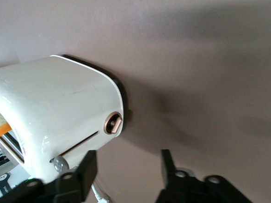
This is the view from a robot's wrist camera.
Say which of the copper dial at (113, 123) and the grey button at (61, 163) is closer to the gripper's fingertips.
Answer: grey button
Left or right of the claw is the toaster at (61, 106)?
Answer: left
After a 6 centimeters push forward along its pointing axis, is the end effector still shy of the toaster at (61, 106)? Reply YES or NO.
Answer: YES
